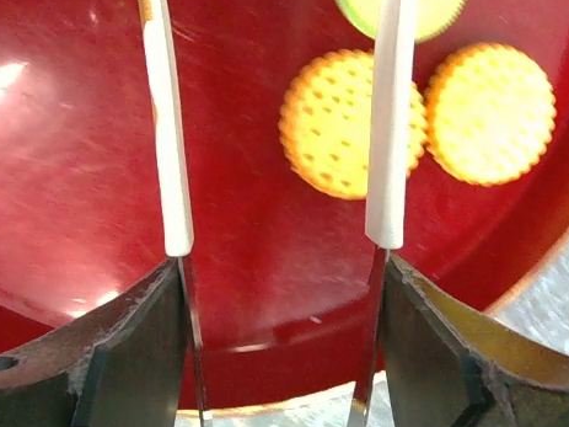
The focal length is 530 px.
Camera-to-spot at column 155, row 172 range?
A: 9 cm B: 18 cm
B: 18 cm
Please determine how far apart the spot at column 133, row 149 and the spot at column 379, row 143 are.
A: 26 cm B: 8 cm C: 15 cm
B: 8 cm
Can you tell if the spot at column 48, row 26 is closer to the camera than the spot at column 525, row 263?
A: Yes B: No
A: Yes
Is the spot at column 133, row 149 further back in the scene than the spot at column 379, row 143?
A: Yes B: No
A: Yes
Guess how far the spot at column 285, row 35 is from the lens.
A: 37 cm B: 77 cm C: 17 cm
C: 17 cm
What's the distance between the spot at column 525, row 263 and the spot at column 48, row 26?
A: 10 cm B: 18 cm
B: 18 cm
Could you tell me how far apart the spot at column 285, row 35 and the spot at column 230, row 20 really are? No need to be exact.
2 cm
